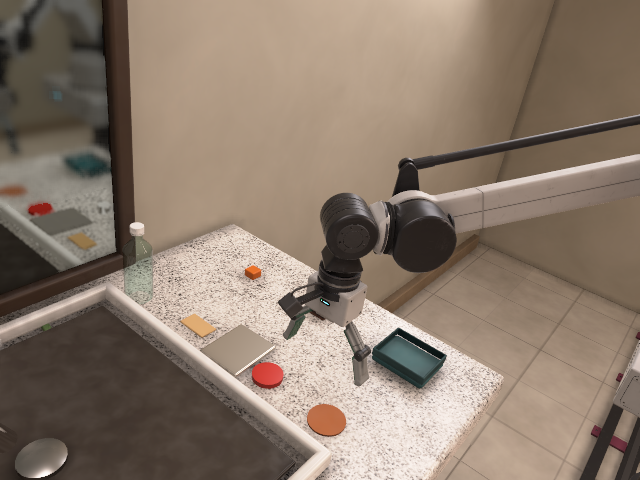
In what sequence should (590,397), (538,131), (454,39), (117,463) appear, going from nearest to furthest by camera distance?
(117,463) → (454,39) → (590,397) → (538,131)

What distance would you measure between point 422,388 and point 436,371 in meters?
0.055

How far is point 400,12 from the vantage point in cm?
175.7

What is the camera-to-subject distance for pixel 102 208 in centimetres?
109.2

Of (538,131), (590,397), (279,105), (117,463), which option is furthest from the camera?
(538,131)

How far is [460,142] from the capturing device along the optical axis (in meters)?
2.632

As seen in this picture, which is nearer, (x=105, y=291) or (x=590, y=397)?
(x=105, y=291)

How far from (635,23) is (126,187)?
2662 mm

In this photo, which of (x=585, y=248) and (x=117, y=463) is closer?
(x=117, y=463)

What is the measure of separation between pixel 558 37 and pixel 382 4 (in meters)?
1.673

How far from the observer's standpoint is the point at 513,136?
3.204 metres

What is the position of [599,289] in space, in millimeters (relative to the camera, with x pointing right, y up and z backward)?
(1630, -289, -3171)

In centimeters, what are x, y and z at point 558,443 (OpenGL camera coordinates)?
(94.8, -80.9, -216.1)

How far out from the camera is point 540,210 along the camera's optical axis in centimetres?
81.3

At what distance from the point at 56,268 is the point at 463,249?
260.9cm

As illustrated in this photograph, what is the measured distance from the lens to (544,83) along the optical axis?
3.006 meters

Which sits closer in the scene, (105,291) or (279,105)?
(105,291)

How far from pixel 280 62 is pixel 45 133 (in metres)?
0.665

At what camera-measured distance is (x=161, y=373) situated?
98.9 cm

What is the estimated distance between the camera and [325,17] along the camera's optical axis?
1480mm

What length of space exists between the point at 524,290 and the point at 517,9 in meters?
1.513

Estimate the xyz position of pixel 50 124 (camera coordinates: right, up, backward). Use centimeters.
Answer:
(-46.4, 19.9, -93.7)

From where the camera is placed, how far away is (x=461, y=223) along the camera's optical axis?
80.7 centimetres
